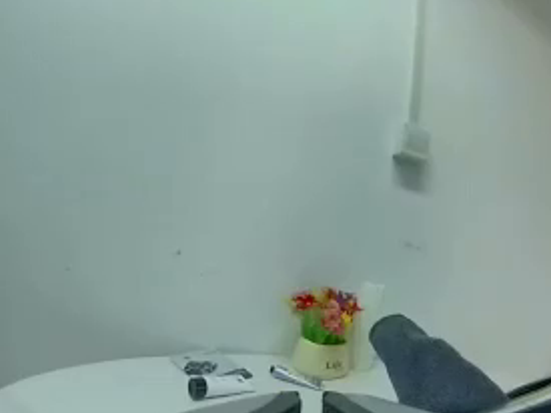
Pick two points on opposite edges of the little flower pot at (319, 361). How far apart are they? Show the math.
Actual size ≈ 12.5 cm
Edge pixels: (293, 354), (348, 365)
Apparent size = √((348 - 293)² + (365 - 354)²) = 56 px
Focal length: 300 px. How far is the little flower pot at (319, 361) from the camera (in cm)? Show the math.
Distance from the camera = focal length · actual size / apparent size = 300 · 12.5 / 56 = 67.0 cm
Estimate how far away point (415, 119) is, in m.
0.776
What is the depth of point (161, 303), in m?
0.629
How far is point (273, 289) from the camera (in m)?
0.699
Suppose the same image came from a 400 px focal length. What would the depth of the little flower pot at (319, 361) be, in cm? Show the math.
Distance from the camera = focal length · actual size / apparent size = 400 · 12.5 / 56 = 89.3 cm
